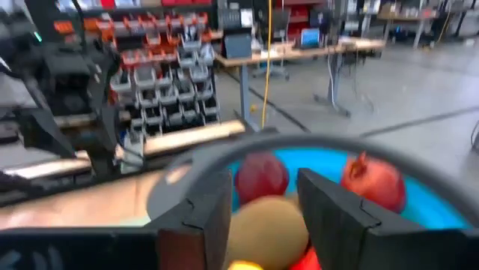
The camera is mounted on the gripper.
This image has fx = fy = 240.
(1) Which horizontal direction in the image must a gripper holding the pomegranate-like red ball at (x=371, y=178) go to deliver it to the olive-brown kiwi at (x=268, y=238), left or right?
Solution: left
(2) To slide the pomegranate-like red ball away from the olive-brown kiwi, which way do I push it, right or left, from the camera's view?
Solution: right
